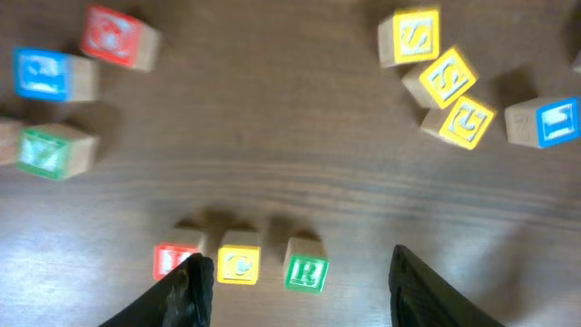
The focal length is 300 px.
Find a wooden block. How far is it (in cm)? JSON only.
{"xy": [57, 146], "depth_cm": 20.2}
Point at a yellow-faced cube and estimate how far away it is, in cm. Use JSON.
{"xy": [458, 123], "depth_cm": 21.2}
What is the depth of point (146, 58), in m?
0.211
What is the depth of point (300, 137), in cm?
24.0
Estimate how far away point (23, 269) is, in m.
0.255
